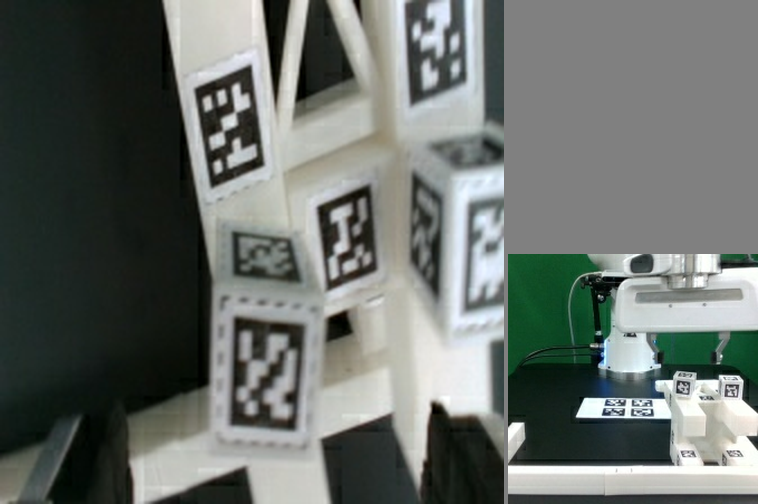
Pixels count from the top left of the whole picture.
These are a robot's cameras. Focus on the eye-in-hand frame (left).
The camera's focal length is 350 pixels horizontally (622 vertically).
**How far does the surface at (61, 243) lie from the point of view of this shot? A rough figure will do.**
About 22cm.

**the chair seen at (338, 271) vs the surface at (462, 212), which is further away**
The chair seen at (338, 271).

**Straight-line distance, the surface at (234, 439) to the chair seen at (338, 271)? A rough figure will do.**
About 6cm.

